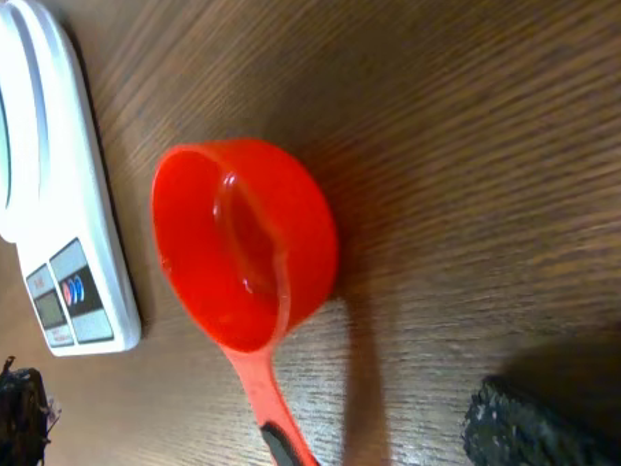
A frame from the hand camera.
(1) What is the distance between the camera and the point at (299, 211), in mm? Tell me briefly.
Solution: The camera is 114 millimeters from the point at (299, 211).
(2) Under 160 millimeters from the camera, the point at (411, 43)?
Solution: yep
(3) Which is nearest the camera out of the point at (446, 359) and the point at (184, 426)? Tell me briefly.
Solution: Should be the point at (446, 359).
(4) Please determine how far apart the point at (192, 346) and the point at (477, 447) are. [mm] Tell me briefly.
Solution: approx 128 millimeters
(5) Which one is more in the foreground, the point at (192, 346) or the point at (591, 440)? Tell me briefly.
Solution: Looks like the point at (591, 440).
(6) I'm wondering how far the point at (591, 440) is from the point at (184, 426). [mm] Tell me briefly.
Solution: Somewhere around 183 millimeters.
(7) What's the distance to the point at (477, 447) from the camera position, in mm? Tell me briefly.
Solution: I'd estimate 100 millimeters.
